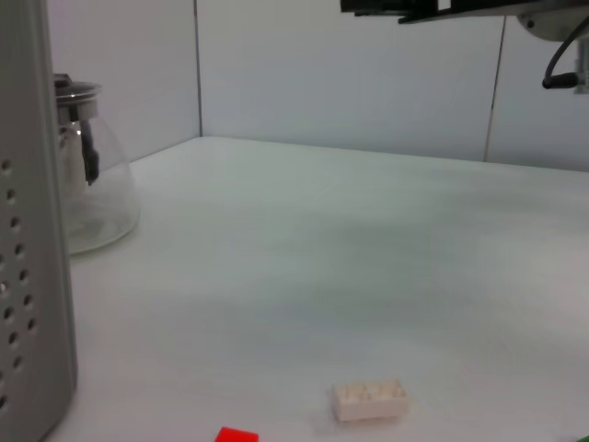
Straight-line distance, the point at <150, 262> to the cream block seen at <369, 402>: 0.214 m.
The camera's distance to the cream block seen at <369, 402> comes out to 0.250 m.
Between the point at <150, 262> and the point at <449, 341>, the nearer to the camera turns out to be the point at <449, 341>.
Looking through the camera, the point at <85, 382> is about 0.276 m away.
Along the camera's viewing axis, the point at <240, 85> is 0.771 m out.
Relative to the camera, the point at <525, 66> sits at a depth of 0.680 m.
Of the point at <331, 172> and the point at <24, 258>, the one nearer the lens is the point at <24, 258>.
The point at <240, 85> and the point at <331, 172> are 0.215 m apart.
